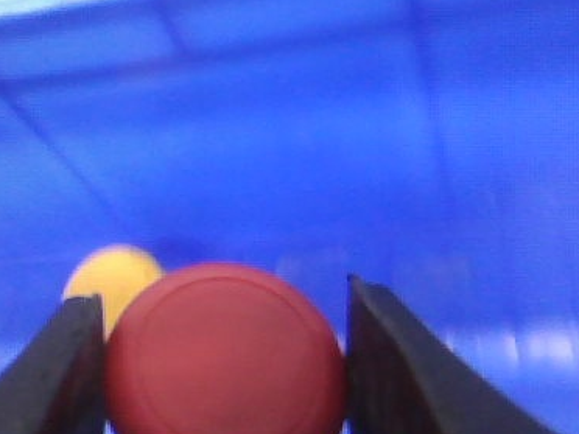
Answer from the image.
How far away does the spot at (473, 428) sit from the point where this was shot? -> approximately 80 mm
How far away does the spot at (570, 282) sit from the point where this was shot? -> approximately 296 mm
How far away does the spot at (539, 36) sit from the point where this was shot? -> approximately 220 mm
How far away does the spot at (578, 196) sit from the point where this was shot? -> approximately 293 mm
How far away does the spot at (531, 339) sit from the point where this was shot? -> approximately 290 mm
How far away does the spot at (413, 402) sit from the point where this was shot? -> approximately 88 mm
